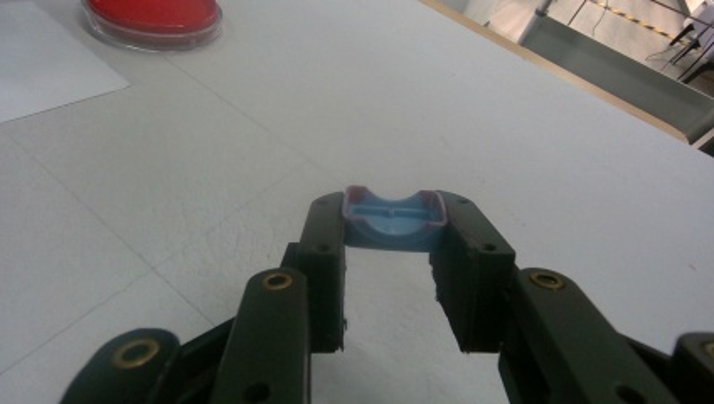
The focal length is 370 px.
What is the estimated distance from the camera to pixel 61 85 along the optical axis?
0.183 meters

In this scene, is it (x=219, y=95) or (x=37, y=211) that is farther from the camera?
(x=219, y=95)

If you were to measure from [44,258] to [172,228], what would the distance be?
1.63 inches

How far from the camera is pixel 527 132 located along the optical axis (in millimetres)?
281

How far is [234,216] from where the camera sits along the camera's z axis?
16.0 cm

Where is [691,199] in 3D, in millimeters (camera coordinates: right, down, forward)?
(261, -2, 282)

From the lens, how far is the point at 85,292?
0.403 feet

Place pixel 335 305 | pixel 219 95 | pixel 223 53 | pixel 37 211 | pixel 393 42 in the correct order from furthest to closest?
pixel 393 42, pixel 223 53, pixel 219 95, pixel 37 211, pixel 335 305

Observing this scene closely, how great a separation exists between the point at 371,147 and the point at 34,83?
0.174 metres

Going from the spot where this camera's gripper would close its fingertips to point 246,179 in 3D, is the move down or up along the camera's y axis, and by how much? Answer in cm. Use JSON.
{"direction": "up", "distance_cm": 1.9}

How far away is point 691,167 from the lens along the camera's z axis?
1.059ft

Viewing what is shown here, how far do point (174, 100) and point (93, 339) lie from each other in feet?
0.429

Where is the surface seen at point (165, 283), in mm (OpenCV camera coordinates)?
(-69, 30, 132)

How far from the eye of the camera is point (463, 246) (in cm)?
7.7

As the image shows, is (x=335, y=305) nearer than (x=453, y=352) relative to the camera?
Yes

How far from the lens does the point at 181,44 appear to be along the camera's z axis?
0.744 feet

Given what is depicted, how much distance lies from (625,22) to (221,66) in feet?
12.370

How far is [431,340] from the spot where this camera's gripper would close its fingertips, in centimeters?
6.0

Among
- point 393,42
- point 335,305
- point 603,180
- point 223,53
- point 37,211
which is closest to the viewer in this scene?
point 335,305

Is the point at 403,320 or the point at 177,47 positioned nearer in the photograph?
the point at 403,320

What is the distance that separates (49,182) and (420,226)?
0.498 feet

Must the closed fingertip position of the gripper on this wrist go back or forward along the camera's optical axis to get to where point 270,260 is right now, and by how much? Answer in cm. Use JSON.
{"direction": "forward", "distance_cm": 3.8}

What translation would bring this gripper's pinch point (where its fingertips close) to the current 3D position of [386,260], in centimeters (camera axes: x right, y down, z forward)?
(0.5, 1.8, 5.3)

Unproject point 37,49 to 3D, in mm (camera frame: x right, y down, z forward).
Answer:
(-170, -82, 195)

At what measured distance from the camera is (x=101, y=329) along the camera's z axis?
0.117 meters

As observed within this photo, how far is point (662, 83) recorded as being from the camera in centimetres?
139.2

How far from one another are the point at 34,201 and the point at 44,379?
0.232ft
